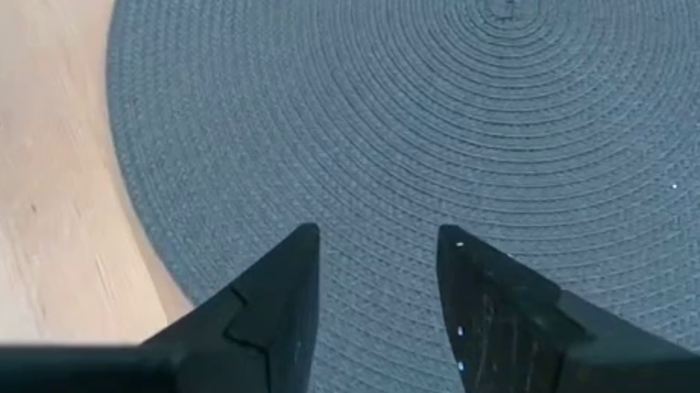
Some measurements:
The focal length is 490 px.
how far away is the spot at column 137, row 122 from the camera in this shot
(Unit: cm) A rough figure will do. 21
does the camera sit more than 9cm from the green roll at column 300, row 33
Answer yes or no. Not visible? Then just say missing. missing
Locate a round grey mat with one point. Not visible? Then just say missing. column 518, row 82
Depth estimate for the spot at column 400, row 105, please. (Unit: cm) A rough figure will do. 21
